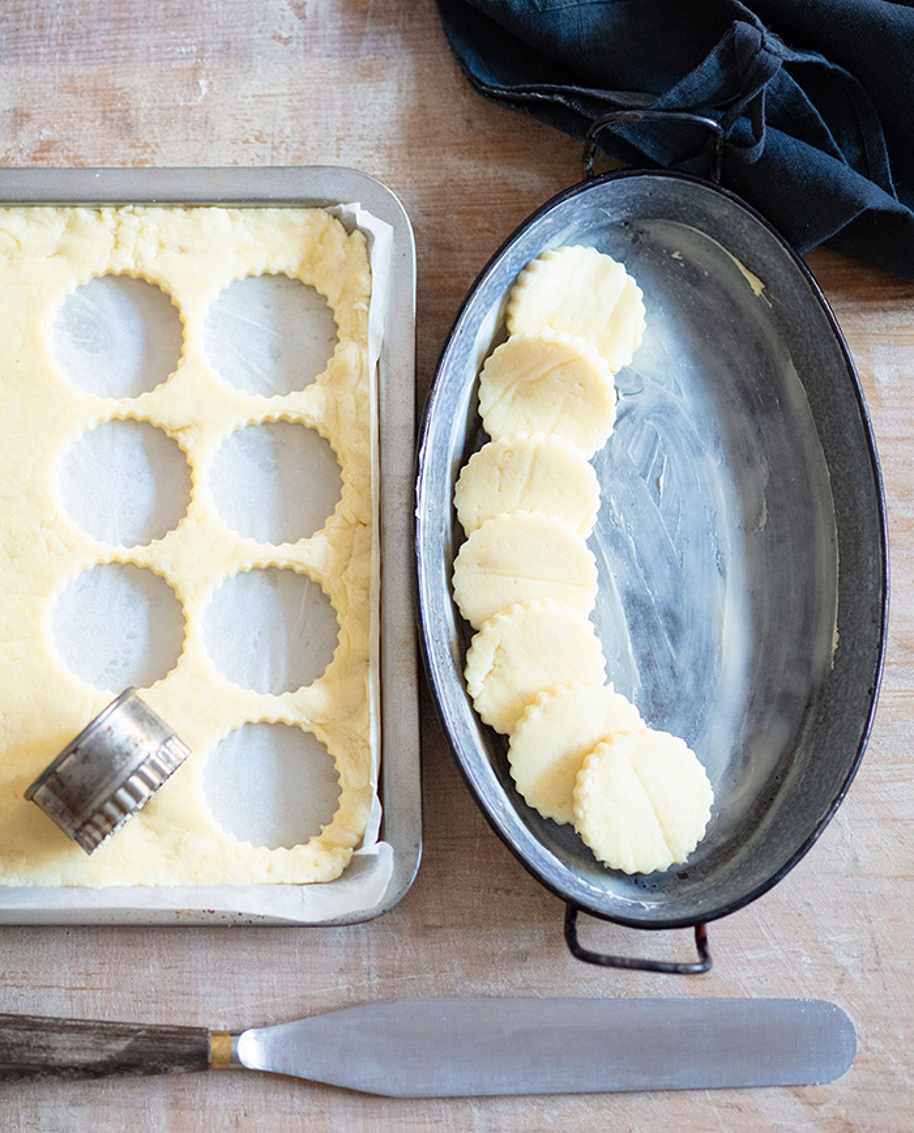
Bigger object, the oval metal baking dish or the metal spatula blade near (559,1047)? answer pls
Answer: oval metal baking dish
Bigger object, the row of dough disc or the fluted metal cookie cutter? answer pls
Answer: row of dough disc
Could you tell me the width of the pale yellow dough near (641,801), in mm?
Answer: 63
Planning a pinch grasp: is the metal spatula blade near (559,1047) narrower than the 20 mm finger gap?
Answer: nope
I need the width of the oval metal baking dish. (Unit: mm)
Answer: 219
